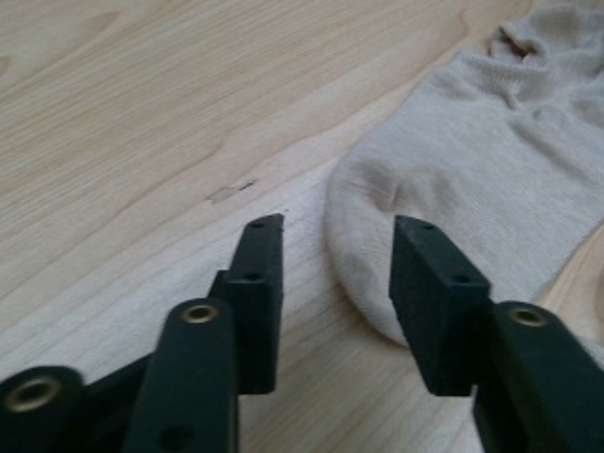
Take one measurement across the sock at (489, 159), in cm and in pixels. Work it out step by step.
Actual span ≈ 8.6 cm
Endpoints: (418, 85), (574, 246)
Apparent span = sqrt((574 - 418)^2 + (246 - 85)^2) = 224 px
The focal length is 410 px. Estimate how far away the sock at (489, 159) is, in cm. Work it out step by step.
Depth = focal length * actual span / apparent span = 410 * 8.6 / 224 = 15.7 cm
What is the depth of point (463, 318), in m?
0.072
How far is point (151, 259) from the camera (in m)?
0.135
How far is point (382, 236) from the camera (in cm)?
12.6
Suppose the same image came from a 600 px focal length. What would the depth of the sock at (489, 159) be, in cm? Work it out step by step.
Depth = focal length * actual span / apparent span = 600 * 8.6 / 224 = 23.0 cm
